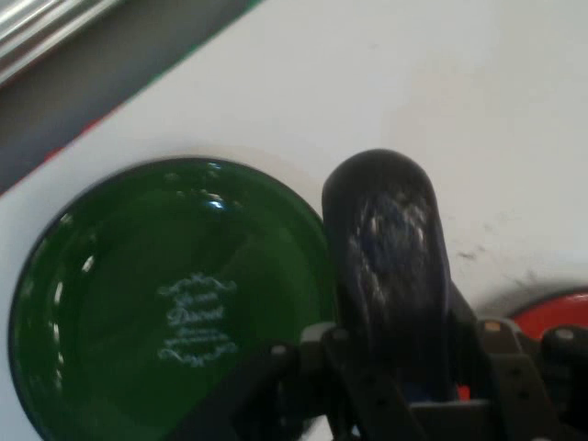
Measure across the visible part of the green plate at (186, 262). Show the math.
True span ≈ 22.9 cm
Edge pixels: (17, 390), (296, 195)
Span in the image = sqrt((296 - 17)^2 + (390 - 195)^2) = 340 px
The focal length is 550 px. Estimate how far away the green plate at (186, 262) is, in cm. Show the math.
Distance = focal length * true span / span in the image = 550 * 22.9 / 340 = 37.0 cm
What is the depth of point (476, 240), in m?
0.424
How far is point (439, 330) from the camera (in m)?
0.153
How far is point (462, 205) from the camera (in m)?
0.429
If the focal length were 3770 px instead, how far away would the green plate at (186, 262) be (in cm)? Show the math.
Distance = focal length * true span / span in the image = 3770 * 22.9 / 340 = 253.9 cm
